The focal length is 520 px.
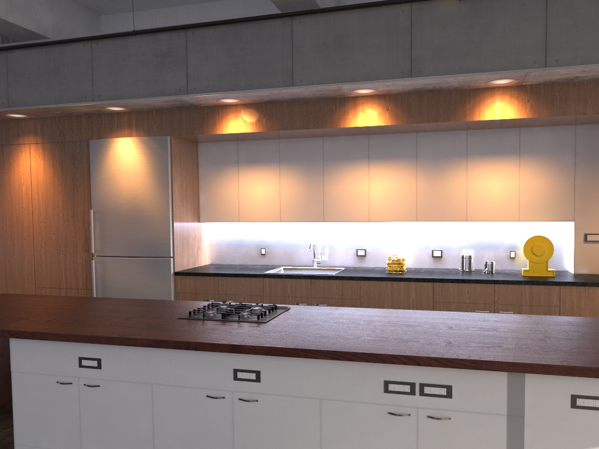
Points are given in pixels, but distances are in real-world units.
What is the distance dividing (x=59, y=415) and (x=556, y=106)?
438cm

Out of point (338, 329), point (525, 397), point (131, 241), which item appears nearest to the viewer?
point (525, 397)

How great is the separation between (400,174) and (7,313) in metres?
3.62

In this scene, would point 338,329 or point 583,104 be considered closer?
point 338,329

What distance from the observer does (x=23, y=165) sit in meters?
5.79

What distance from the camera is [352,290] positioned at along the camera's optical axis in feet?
16.0

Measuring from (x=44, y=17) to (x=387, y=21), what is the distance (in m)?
3.56

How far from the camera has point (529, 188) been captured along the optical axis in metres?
4.94

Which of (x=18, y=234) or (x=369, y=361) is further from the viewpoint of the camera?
(x=18, y=234)

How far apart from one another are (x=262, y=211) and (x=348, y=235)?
0.98m

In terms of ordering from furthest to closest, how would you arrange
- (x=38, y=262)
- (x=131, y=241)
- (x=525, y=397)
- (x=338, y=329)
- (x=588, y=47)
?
(x=38, y=262)
(x=131, y=241)
(x=588, y=47)
(x=338, y=329)
(x=525, y=397)

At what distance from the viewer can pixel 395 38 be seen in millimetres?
4179

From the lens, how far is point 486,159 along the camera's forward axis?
5.03 meters

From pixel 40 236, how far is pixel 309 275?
3.14 m

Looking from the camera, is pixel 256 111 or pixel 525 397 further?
pixel 256 111

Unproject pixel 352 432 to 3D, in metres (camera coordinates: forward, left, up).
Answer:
(2.76, -0.17, -1.05)

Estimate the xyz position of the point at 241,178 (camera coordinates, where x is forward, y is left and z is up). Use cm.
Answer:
(571, 89, 63)

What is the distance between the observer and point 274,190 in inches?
221

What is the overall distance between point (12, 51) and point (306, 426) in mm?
4762

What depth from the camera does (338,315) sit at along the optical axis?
3.51 metres

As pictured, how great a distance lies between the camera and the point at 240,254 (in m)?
6.02

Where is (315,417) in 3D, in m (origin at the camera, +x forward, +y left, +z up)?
(2.81, 0.03, -0.99)

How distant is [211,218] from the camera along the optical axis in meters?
5.83
